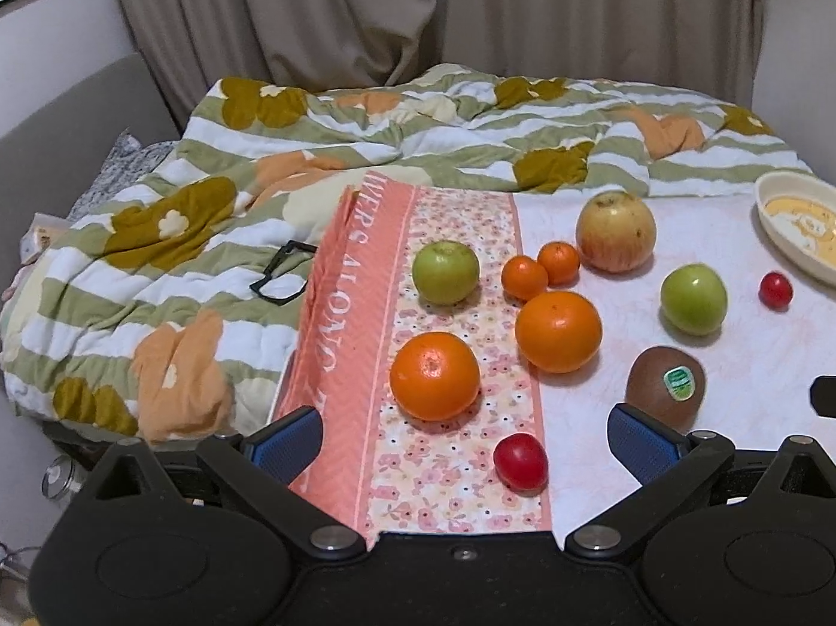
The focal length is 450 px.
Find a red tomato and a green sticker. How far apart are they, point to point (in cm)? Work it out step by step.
Red tomato: at (519, 456), depth ≈ 24.5 cm
Green sticker: at (679, 381), depth ≈ 24.9 cm
Difference across the image ≈ 10.7 cm
Depth difference = 24.9 - 24.5 = 0.4 cm
Distance = sqrt(difference across the image^2 + depth difference^2) = sqrt(10.7^2 + 0.4^2) = 10.7 cm
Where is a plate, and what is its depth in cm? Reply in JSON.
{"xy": [775, 183], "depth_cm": 43.0}
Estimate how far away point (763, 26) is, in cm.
100.6
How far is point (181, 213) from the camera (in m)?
0.802
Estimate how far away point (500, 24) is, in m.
1.270
